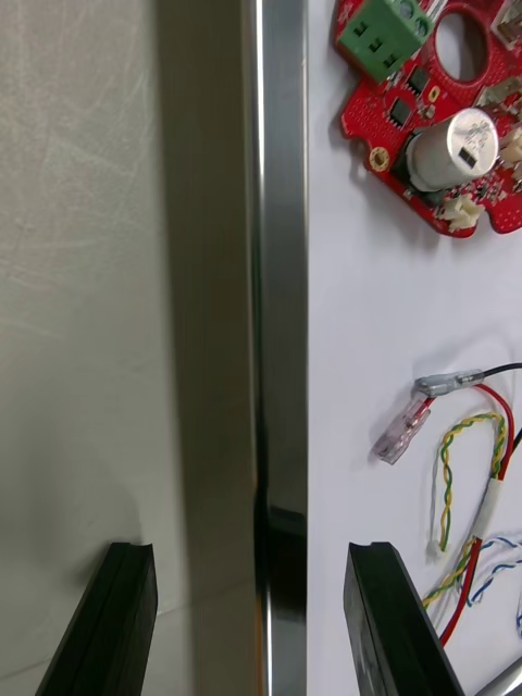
Input: Could you estimate how far the spot at pixel (135, 114) is from the camera?
Output: 89 mm.
Input: camera to the spot at pixel (83, 89) distance pls
Output: 83 mm.
Input: Depth of the spot at pixel (289, 475) from the viewer?
Output: 79 mm.
Input: Camera-to-spot at pixel (156, 150) range?
Output: 92 mm.
